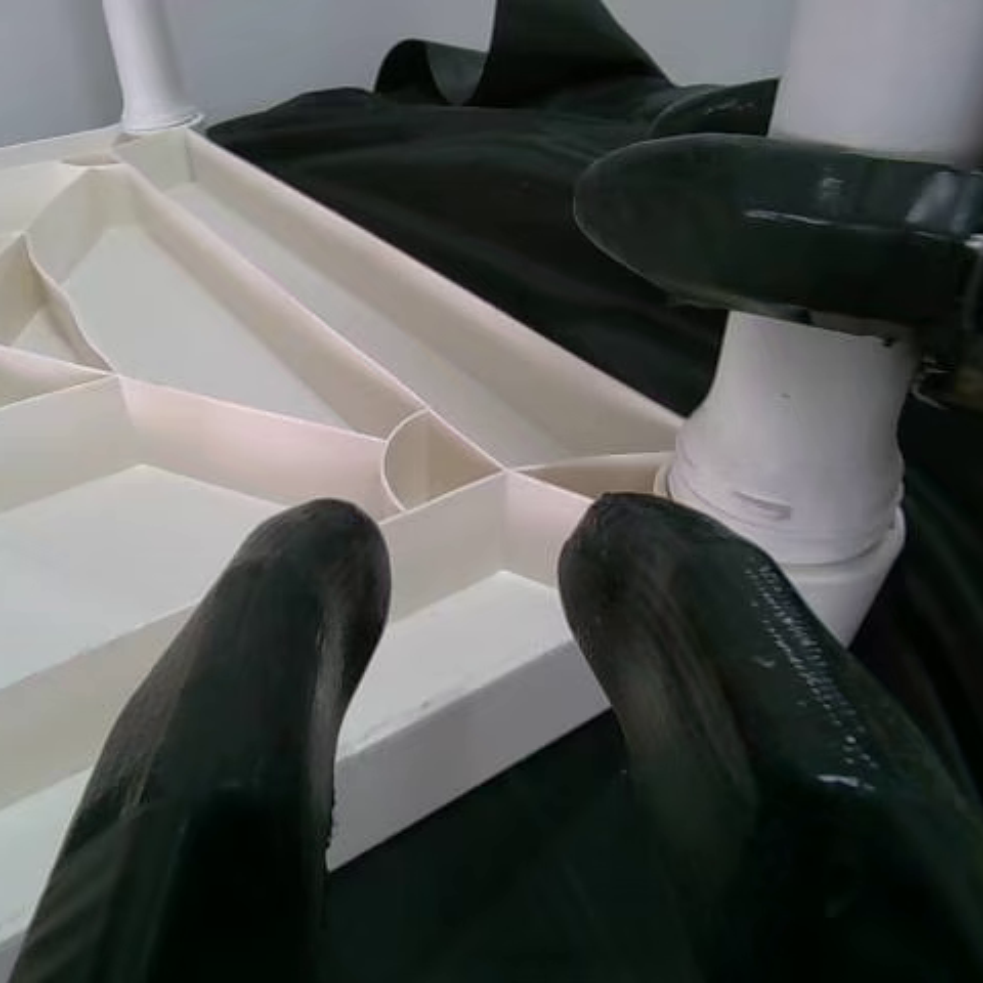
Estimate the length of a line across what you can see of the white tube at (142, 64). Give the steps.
Real span ≈ 2.9 cm
Edges: (117, 68), (177, 59)
Span in the image = √((177 − 117)² + (68 − 59)²) = 61 px
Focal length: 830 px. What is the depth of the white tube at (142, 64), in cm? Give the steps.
Depth = focal length × real span / span in the image = 830 × 2.9 / 61 = 39.5 cm
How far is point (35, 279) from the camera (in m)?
0.270
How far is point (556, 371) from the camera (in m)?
0.200
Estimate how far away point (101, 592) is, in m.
0.171
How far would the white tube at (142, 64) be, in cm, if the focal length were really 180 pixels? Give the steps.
Depth = focal length × real span / span in the image = 180 × 2.9 / 61 = 8.6 cm
